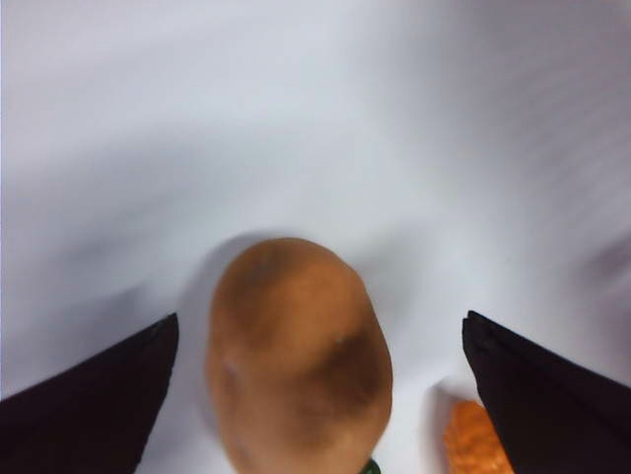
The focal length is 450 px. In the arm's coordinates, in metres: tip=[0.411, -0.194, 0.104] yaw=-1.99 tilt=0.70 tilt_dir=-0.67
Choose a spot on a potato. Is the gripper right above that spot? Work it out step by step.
Potato: at (299, 367)
Going straight down, the gripper lands at: (307, 338)
Gap right in the image ≈ -0.002 m
Gap up in the image ≈ -0.010 m
Image right, in the arm's axes = (cos(yaw), sin(yaw)) = (cos(-1.99), sin(-1.99)) = (-0.407, -0.913)
Image up, in the arm's axes = (-sin(yaw), cos(yaw)) = (0.913, -0.407)
Move = gap right · image right + gap up · image up = -0.002 · (-0.407, -0.913) + (-0.010) · (0.913, -0.407) = (-0.008, 0.006) m
New position = tip + move = (0.411, -0.194) + (-0.008, 0.006) = (0.403, -0.188) m
Distance to move = √((-0.008)² + 0.006²) = 0.010 m
Lined up (within 0.02 m)? 0.010 < 0.02, so yes
